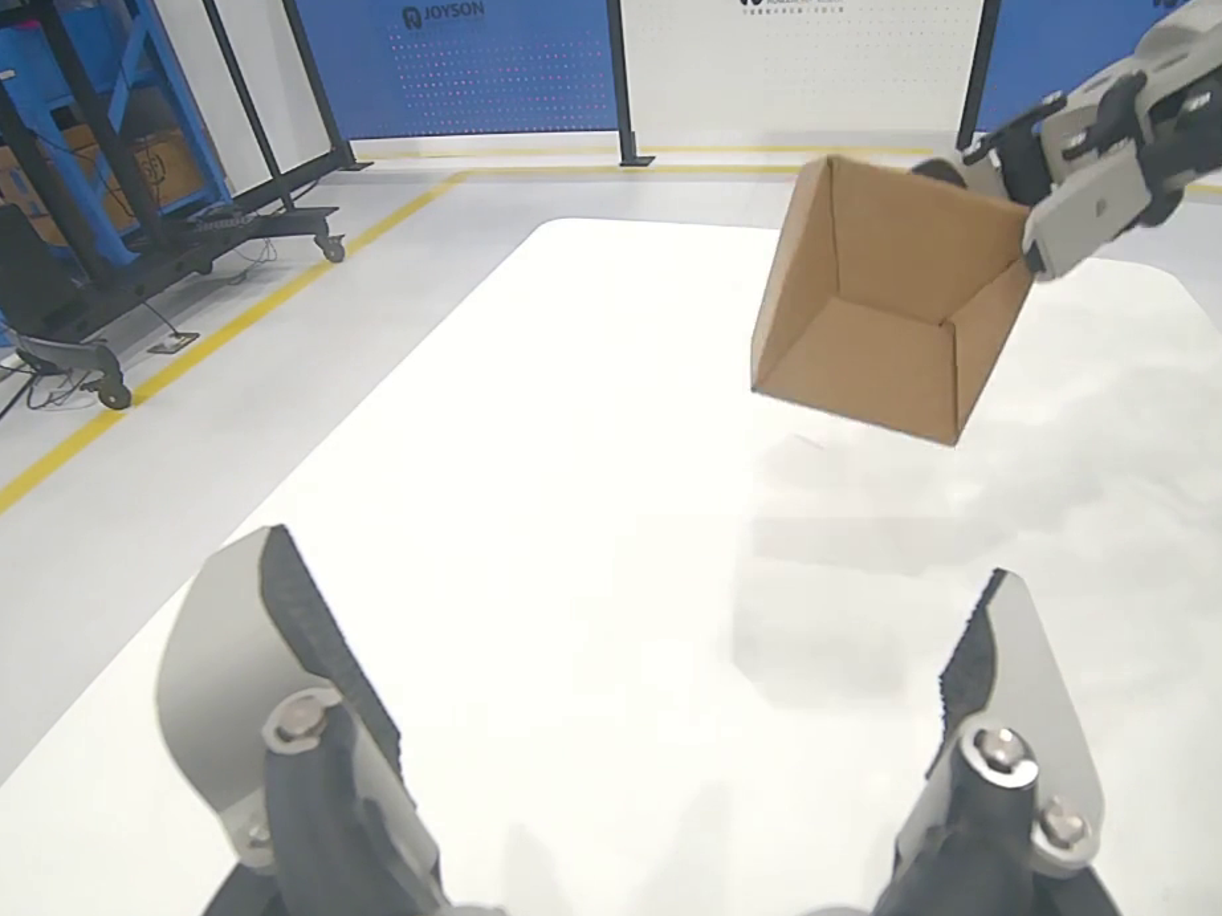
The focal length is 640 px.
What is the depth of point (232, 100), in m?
2.528
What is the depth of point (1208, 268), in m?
1.859
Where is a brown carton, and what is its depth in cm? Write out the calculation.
Location: (897, 301)
Endpoints: (860, 421), (928, 177)
Size in the image = √((928 - 860)² + (421 - 177)²) = 253 px
True size ≈ 8.0 cm
Distance = focal length × true size / size in the image = 640 × 8.0 / 253 = 20.2 cm
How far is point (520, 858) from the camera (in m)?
0.212
